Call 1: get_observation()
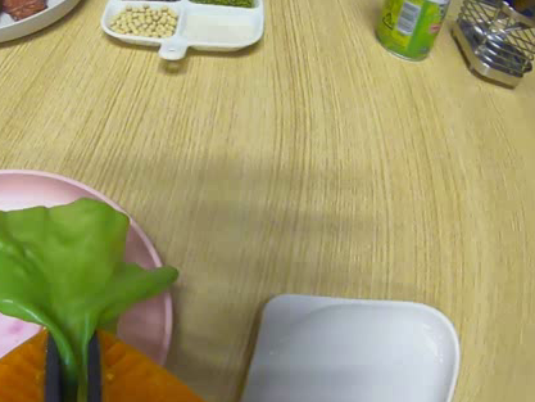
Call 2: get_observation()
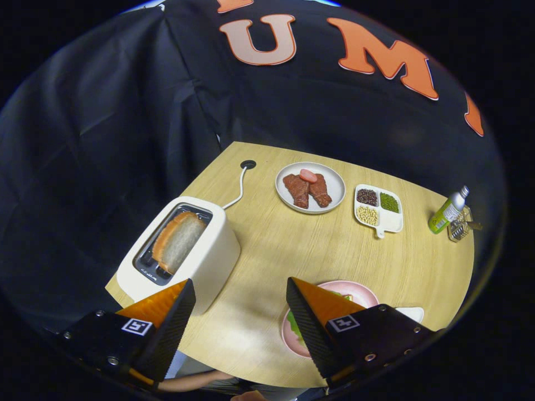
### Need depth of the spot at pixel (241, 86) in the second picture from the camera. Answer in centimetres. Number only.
67.7

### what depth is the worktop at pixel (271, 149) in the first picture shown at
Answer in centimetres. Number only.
31.5

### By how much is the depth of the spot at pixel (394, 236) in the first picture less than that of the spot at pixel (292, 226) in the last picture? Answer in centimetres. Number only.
16.2

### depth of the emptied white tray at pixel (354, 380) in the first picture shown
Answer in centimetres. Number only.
22.6

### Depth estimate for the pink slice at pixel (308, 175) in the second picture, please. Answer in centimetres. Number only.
52.7

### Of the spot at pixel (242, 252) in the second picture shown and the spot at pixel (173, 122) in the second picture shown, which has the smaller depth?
spot at pixel (242, 252) in the second picture shown

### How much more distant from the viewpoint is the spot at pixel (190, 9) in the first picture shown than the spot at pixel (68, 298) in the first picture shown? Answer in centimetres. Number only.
24.1

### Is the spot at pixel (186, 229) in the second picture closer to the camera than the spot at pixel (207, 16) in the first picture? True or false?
true

